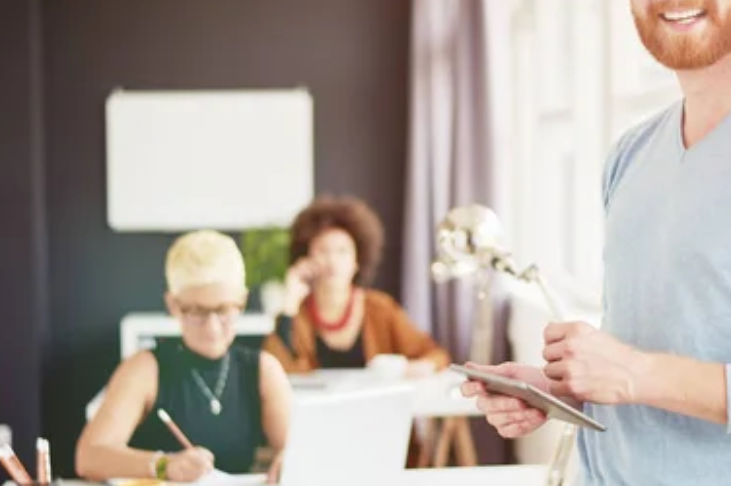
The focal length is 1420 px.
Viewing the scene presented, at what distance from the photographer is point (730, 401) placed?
1.51 meters

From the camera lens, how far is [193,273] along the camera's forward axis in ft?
10.7

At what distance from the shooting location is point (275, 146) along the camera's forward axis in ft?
23.7

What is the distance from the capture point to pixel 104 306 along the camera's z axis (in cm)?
720

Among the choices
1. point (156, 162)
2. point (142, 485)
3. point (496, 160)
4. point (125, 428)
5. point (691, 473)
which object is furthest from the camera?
point (156, 162)

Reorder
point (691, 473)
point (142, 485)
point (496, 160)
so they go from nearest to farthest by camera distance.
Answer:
point (691, 473) → point (142, 485) → point (496, 160)

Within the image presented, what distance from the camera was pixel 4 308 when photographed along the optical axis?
22.1 ft

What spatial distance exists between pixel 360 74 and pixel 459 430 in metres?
2.94

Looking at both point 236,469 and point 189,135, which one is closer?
point 236,469

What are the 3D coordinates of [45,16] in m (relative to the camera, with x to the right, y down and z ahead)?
(-1.60, -1.13, 7.16)

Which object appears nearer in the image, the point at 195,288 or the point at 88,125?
the point at 195,288

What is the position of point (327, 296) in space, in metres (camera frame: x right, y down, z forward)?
(-0.14, 0.19, 5.09)

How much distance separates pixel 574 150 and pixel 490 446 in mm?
1247

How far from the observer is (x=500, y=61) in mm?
5258

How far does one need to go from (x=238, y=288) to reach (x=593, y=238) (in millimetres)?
1722

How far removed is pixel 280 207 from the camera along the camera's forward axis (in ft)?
23.7

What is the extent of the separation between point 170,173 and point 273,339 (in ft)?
7.94

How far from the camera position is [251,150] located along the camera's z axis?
7200 mm

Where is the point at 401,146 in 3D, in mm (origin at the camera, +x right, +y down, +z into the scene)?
(186, -496, 7309)

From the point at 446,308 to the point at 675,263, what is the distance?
444 centimetres

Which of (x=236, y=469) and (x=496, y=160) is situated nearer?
(x=236, y=469)

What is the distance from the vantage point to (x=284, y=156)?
23.7 ft

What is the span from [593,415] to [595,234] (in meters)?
2.83
